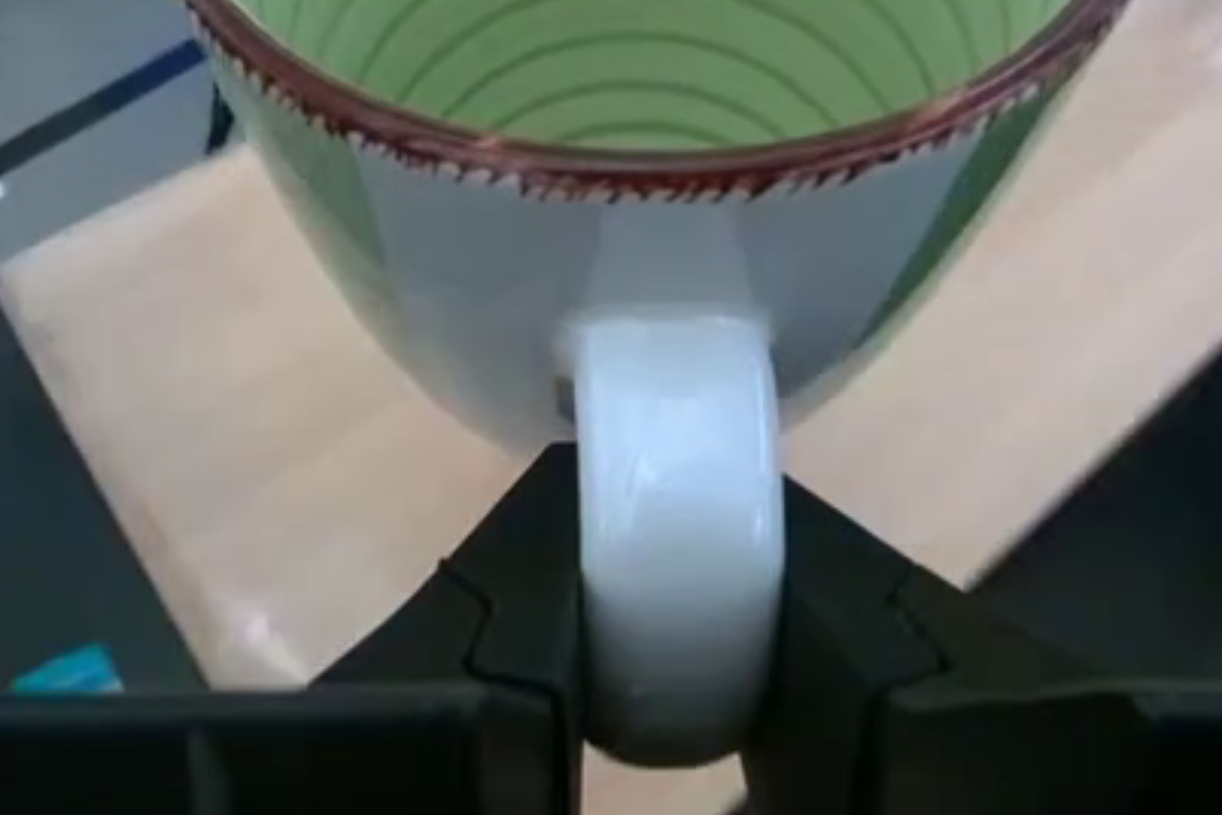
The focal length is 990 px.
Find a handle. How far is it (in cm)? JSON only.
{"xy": [682, 524], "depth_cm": 6.9}
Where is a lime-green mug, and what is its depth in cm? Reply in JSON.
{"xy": [655, 22], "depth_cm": 13.5}
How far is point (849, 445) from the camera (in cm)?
20.6
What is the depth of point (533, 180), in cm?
6.3
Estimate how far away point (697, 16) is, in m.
0.133
